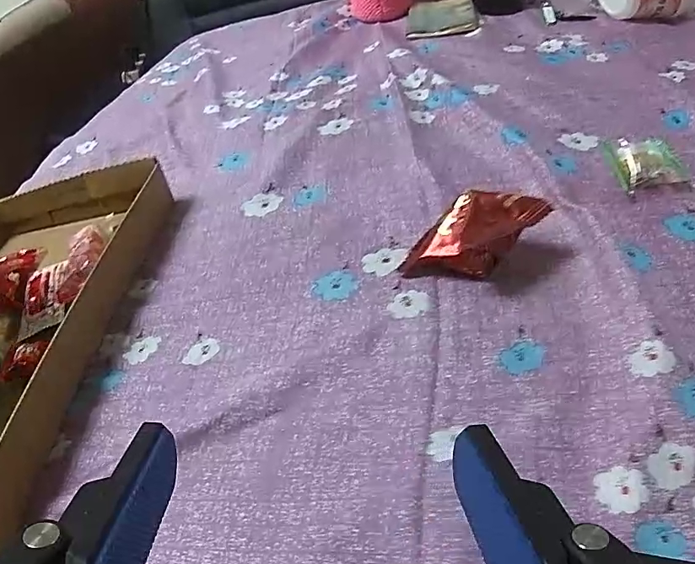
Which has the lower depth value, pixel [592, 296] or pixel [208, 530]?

pixel [208, 530]

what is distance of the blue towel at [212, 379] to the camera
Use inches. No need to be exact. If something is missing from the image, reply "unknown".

unknown

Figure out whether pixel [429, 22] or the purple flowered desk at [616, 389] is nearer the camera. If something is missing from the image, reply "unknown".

the purple flowered desk at [616, 389]

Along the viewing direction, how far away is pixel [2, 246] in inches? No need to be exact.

16 inches

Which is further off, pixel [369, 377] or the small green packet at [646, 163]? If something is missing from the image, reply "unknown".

the small green packet at [646, 163]

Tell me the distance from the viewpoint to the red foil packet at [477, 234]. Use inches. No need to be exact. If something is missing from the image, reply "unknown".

9 inches

